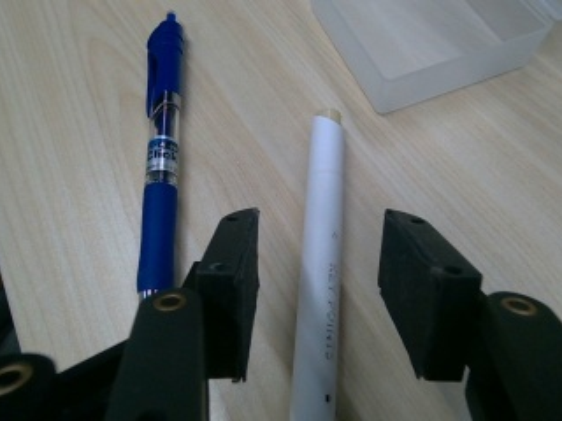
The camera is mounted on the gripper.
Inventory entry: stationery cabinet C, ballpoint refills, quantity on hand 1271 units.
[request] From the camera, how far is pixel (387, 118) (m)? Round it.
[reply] 0.15 m.
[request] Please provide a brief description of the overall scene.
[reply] A blue pen and a slender white stick with printed lettering lie on a light wood-grain surface. Part of a translucent plastic box is visible at the upper right. Two black gripper fingers extend into view from the lower part of the image, on either side of the white stick.
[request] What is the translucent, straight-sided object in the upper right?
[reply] A clear plastic box
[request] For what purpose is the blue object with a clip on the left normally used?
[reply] Writing
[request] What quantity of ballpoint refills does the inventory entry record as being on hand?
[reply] The entry records 1271 units on hand.
